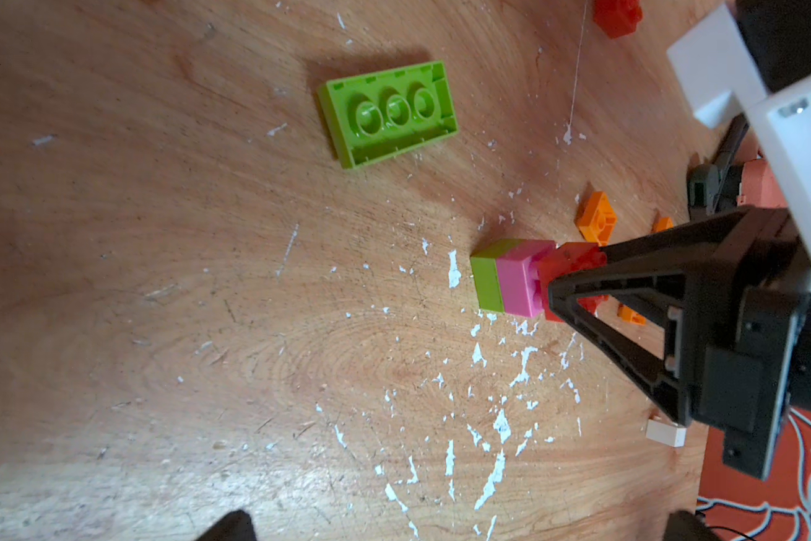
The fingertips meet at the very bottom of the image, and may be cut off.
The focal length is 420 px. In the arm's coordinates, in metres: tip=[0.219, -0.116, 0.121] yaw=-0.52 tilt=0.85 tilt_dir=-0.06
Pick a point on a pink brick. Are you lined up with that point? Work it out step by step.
Pink brick: at (518, 262)
Where the gripper would land, going straight down: (268, 403)
Error right in the picture ≈ 0.115 m
Error up in the picture ≈ 0.051 m
Picture right, in the arm's axes = (cos(yaw), sin(yaw)) = (cos(-0.52), sin(-0.52)) = (0.868, -0.497)
Picture up, in the arm's axes = (-sin(yaw), cos(yaw)) = (0.497, 0.868)
Move = error right × picture right + error up × picture up = 0.115 × (0.868, -0.497) + 0.051 × (0.497, 0.868) = (0.125, -0.013) m
Target = tip + move = (0.219, -0.116) + (0.125, -0.013) = (0.344, -0.129) m
Distance to move = √(0.125² + (-0.013)²) = 0.126 m
Lined up (within 0.02 m)? 0.126 ≥ 0.02, so no
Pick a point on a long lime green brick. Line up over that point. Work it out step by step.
Long lime green brick: at (390, 112)
Where the gripper would land, going straight down: (268, 403)
Error right in the picture ≈ 0.054 m
Error up in the picture ≈ 0.114 m
Picture right, in the arm's axes = (cos(yaw), sin(yaw)) = (cos(-0.52), sin(-0.52)) = (0.868, -0.497)
Picture up, in the arm's axes = (-sin(yaw), cos(yaw)) = (0.497, 0.868)
Move = error right × picture right + error up × picture up = 0.054 × (0.868, -0.497) + 0.114 × (0.497, 0.868) = (0.104, 0.072) m
Target = tip + move = (0.219, -0.116) + (0.104, 0.072) = (0.323, -0.044) m
Distance to move = √(0.104² + 0.072²) = 0.126 m
Lined up before the move (within 0.02 m)? 0.126 ≥ 0.02, so no
